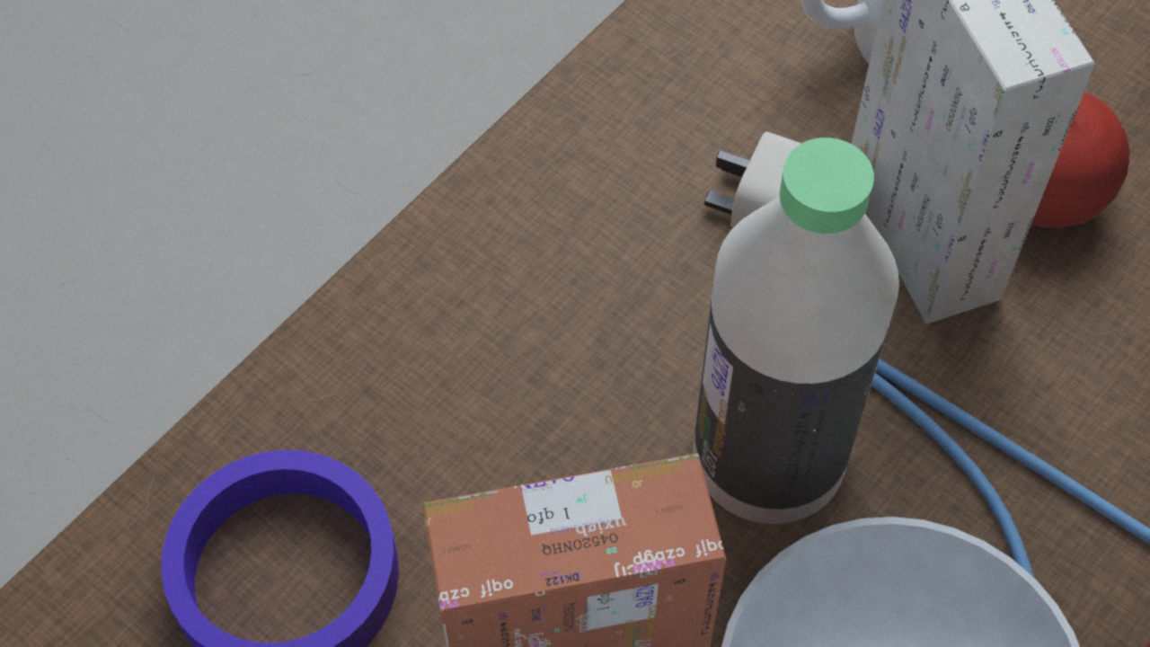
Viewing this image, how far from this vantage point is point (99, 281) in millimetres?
1909

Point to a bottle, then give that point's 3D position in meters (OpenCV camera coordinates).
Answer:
[794, 339], at (0.077, 0.006, 0.611)

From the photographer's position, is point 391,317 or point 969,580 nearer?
point 969,580

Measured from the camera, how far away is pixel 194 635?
0.688 metres

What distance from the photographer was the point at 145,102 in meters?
2.034

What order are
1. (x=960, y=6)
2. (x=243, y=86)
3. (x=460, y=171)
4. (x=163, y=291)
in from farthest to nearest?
(x=243, y=86) → (x=163, y=291) → (x=460, y=171) → (x=960, y=6)

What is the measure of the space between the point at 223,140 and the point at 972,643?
146.2 cm

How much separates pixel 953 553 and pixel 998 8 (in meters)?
0.214

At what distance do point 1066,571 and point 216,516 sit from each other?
35.6 cm

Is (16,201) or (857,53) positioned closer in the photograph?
(857,53)

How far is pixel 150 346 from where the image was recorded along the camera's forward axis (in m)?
1.867

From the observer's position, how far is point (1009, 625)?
2.269ft

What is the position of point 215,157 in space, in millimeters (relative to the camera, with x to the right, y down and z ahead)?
(-412, -190, 1994)

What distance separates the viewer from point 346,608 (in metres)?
0.719

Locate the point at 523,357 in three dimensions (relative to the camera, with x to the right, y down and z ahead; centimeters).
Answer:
(-2.3, 1.5, 78.0)

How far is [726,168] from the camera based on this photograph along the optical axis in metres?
0.805

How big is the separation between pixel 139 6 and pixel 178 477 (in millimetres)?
1475

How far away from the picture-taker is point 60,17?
2100mm
